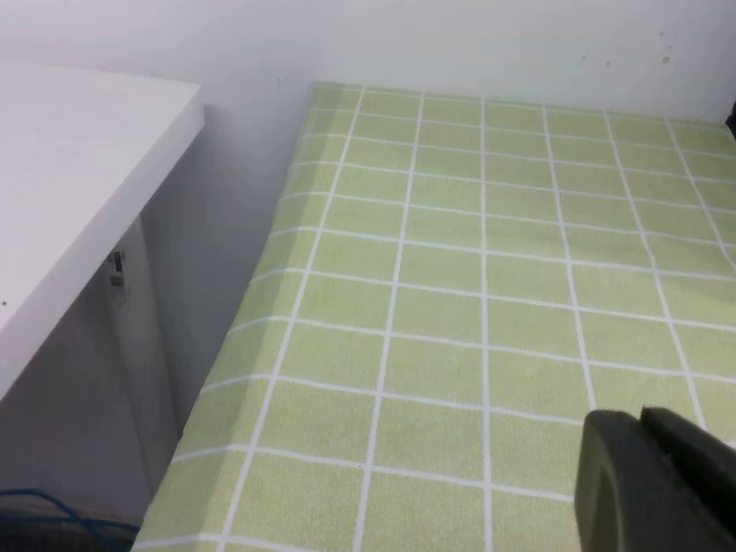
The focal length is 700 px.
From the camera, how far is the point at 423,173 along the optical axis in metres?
0.489

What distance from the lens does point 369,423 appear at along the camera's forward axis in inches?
11.95

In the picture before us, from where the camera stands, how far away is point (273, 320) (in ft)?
1.164

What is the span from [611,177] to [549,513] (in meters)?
0.295

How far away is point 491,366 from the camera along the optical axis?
0.338m

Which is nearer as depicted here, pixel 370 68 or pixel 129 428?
pixel 370 68

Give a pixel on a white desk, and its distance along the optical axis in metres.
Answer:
[70, 173], 0.472 metres

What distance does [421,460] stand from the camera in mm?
290

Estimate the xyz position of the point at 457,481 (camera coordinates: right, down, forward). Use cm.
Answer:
(3.5, 8.1, 28.4)

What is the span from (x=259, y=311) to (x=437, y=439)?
12.1 centimetres

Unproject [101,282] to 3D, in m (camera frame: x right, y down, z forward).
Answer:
(-0.250, 0.000, 0.655)

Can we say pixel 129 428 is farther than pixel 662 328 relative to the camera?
Yes

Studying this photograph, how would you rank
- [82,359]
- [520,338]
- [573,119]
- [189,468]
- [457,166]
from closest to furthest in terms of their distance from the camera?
[189,468], [520,338], [457,166], [573,119], [82,359]

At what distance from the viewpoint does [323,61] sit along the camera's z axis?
591mm

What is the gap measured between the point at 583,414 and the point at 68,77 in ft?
1.648

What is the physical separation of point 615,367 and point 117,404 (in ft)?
2.110

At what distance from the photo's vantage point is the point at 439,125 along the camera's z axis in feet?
1.803

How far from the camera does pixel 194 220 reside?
70.3cm
